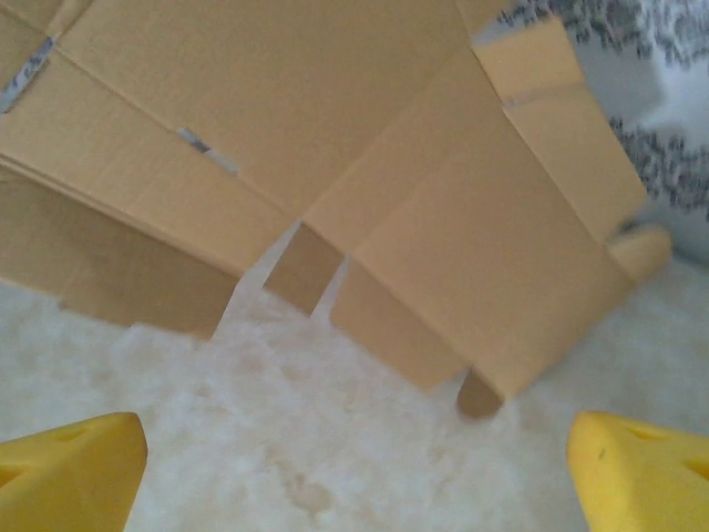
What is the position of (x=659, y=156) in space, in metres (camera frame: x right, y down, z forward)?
(0.310, -0.116, 0.439)

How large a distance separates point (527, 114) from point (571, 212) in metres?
0.088

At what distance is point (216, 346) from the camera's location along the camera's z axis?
1.500ft

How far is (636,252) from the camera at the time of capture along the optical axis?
350 millimetres

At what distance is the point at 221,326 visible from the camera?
1.553 feet

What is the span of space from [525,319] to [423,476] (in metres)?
0.152

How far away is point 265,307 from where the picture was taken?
0.483 metres

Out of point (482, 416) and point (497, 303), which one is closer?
point (497, 303)

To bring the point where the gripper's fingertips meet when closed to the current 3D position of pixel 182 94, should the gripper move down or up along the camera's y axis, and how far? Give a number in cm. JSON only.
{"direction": "up", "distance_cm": 11.6}

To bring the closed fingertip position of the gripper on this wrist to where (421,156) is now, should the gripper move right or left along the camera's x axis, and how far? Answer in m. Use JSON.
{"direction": "right", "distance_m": 0.041}

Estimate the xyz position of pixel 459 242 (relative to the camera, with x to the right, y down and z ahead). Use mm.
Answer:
(75, -20, 313)

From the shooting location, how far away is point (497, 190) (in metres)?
0.301

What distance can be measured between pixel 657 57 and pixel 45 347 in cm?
68.8

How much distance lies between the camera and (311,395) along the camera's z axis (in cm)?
40.9

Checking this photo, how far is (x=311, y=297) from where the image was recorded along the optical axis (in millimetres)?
296

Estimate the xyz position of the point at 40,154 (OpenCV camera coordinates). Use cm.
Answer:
(-14.0, -5.2, 19.1)

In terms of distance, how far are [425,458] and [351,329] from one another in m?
0.133

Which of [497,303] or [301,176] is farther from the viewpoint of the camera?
[497,303]

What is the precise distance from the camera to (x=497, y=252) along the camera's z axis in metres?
0.324

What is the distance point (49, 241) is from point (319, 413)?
0.264m

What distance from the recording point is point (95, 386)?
44.3cm

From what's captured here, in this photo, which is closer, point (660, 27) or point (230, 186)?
point (230, 186)

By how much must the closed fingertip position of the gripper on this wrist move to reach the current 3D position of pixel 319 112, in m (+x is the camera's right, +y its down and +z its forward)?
(-0.019, -0.119, 0.137)

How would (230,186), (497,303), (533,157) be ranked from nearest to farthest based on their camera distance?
(230,186), (533,157), (497,303)

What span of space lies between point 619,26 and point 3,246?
504mm

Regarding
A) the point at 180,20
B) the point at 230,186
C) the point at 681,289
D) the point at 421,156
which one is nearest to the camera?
the point at 180,20

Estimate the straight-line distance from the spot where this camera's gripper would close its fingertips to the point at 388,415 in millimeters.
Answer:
310
